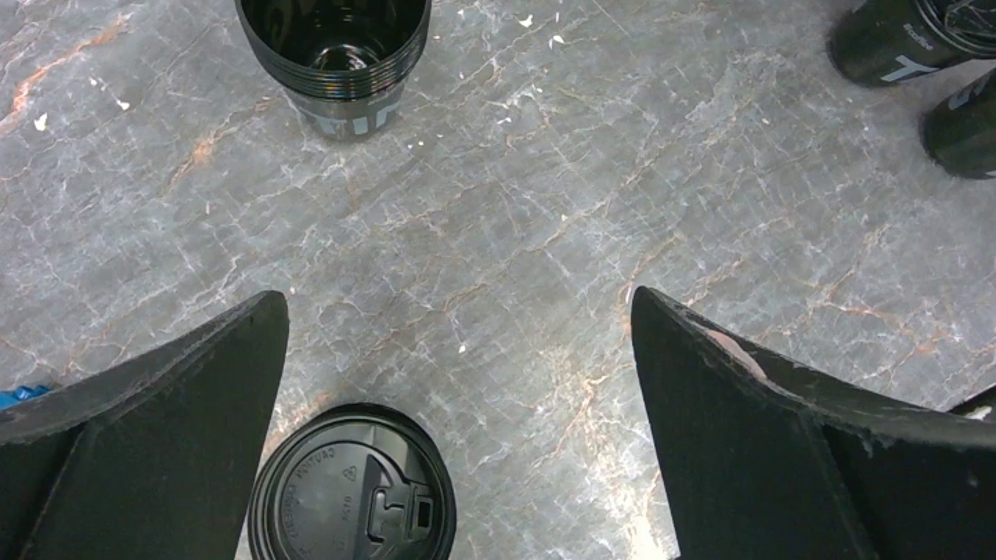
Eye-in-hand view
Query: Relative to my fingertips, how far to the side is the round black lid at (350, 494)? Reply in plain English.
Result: The lateral move that lines the hand up with the round black lid at (350, 494) is 51mm to the left.
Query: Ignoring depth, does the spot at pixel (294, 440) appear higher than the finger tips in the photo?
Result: No.
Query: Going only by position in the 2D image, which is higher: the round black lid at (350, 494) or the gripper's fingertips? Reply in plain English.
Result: The gripper's fingertips are higher in the 2D image.
